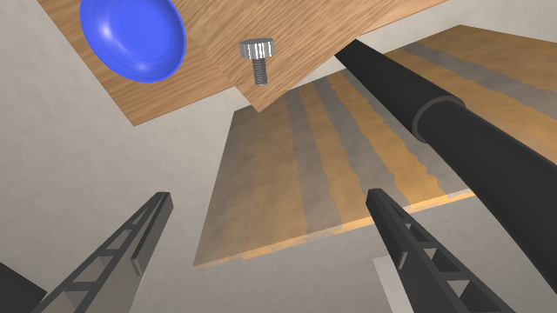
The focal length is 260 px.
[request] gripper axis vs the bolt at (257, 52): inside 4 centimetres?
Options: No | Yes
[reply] Yes
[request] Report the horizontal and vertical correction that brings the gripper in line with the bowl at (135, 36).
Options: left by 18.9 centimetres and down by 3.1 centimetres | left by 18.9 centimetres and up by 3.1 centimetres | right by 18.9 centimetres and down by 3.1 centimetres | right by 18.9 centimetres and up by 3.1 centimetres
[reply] left by 18.9 centimetres and up by 3.1 centimetres
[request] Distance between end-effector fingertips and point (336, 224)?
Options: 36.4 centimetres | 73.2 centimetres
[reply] 36.4 centimetres
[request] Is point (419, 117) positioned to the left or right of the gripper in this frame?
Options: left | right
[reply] right
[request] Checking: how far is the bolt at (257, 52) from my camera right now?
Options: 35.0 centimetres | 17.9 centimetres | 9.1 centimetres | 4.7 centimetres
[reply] 35.0 centimetres
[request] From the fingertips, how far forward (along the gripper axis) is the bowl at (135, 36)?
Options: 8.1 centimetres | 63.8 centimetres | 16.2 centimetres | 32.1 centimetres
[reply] 32.1 centimetres
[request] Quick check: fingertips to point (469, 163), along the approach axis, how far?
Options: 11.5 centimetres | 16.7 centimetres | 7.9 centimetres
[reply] 16.7 centimetres
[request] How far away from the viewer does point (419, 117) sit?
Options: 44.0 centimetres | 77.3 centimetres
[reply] 44.0 centimetres
